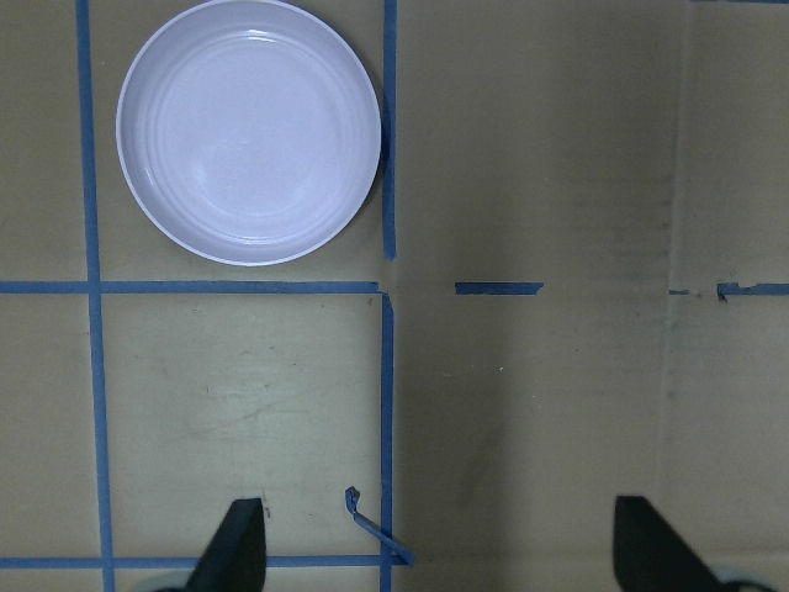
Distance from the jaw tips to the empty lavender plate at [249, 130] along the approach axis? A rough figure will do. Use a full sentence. The along-axis distance from the fingertips to the empty lavender plate at [249, 130] works out to 12 in.
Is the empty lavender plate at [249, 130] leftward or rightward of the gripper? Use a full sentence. With respect to the fingers, the empty lavender plate at [249, 130] is located on the left.
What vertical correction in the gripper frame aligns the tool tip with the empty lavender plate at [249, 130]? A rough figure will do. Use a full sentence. The gripper's vertical error to the empty lavender plate at [249, 130], expressed in its own frame, is 6 in up.
